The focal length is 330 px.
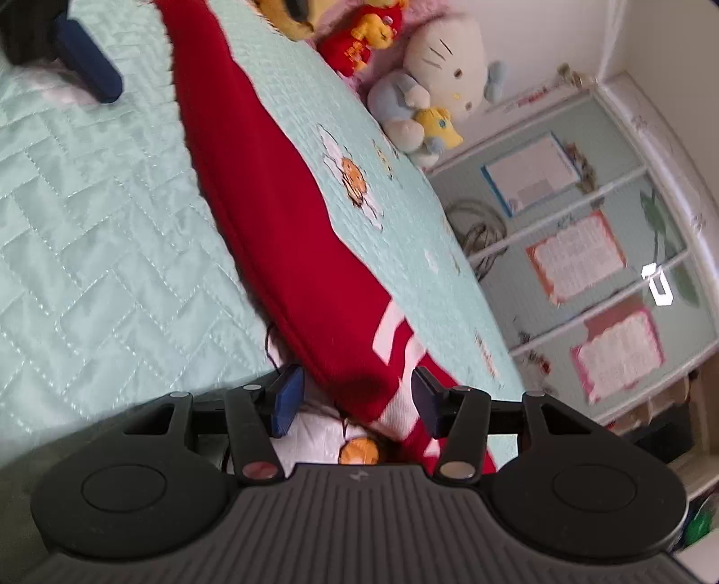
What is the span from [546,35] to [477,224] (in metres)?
1.36

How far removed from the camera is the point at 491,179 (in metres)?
2.10

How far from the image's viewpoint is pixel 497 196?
2.09 metres

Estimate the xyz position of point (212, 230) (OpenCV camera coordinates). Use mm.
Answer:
(-69, -29, 143)

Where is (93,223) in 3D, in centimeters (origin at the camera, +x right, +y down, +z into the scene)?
(-9.3, -2.4, 8.7)

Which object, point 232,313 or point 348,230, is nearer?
point 232,313

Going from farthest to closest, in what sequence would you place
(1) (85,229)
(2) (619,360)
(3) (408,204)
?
(2) (619,360) > (3) (408,204) > (1) (85,229)

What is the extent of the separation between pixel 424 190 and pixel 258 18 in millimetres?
779

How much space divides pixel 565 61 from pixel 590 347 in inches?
73.05

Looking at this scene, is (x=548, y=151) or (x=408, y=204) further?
(x=548, y=151)

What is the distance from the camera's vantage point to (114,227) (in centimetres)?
9.5

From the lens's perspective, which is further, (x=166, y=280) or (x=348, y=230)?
(x=348, y=230)

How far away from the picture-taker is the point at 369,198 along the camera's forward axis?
1.309 ft

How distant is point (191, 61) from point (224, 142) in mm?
79

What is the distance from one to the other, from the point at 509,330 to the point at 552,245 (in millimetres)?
634

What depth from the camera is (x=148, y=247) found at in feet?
0.35

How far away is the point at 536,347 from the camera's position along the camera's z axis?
1932mm

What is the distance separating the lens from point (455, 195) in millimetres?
2217

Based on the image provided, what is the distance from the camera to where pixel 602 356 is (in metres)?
1.72

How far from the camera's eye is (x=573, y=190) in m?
1.86

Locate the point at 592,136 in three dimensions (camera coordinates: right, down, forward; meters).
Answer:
(1.663, -1.128, 1.771)

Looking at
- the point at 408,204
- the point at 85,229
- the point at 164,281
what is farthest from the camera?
the point at 408,204
